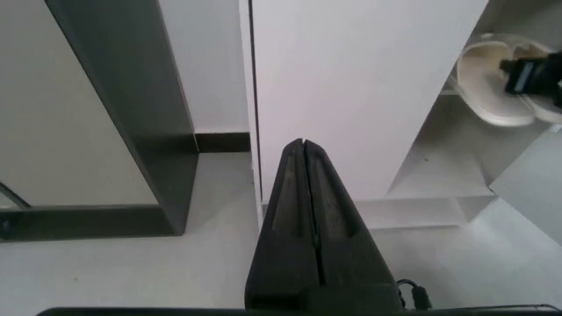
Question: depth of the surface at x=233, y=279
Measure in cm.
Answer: 56.3 cm.

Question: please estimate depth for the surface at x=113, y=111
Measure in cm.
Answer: 35.3 cm.

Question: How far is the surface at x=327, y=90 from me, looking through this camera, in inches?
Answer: 13.7 in.

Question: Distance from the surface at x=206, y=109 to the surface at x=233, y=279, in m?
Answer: 0.382 m.

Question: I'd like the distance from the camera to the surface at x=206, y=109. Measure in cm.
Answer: 67.6 cm.

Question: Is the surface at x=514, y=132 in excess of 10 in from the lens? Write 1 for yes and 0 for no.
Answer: 1

